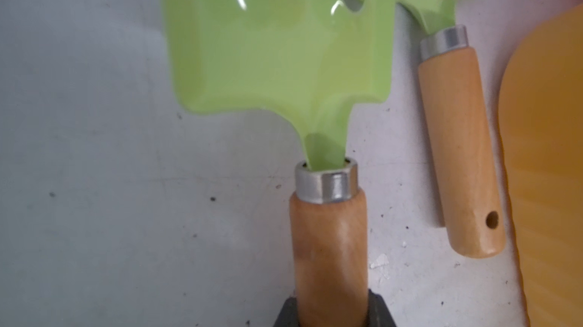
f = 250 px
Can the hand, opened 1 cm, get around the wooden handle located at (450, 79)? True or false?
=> False
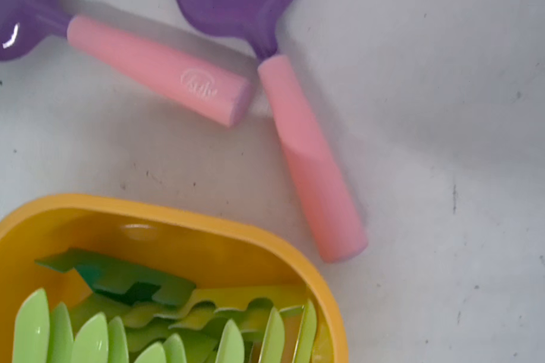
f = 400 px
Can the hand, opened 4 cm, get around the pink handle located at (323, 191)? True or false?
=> True
